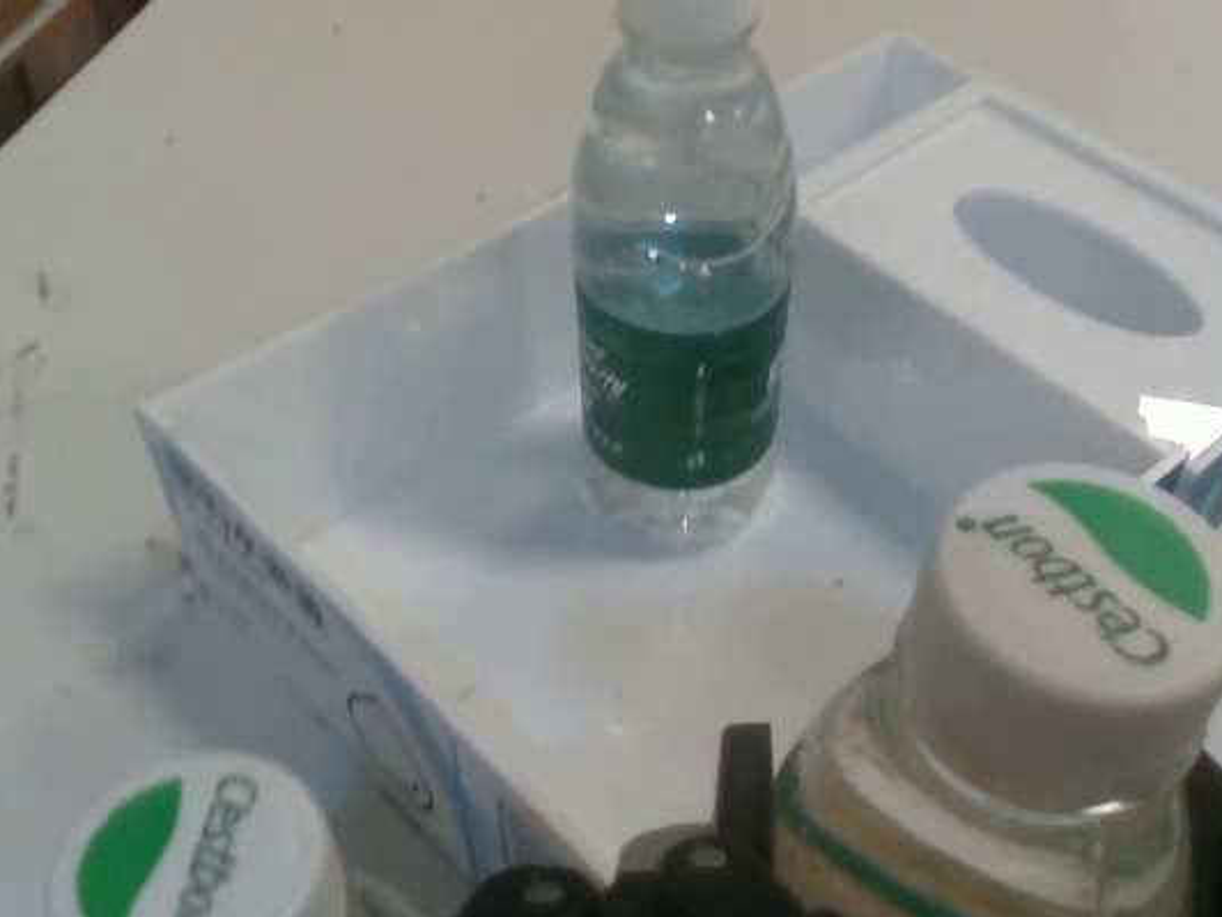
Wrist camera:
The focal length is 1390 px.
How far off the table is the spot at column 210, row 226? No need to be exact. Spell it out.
zero centimetres

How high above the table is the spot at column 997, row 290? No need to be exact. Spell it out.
eight centimetres

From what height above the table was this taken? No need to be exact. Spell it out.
thirty-four centimetres

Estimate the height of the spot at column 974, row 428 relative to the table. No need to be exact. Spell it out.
four centimetres

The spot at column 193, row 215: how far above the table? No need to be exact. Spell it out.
zero centimetres

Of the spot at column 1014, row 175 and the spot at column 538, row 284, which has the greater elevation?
the spot at column 1014, row 175

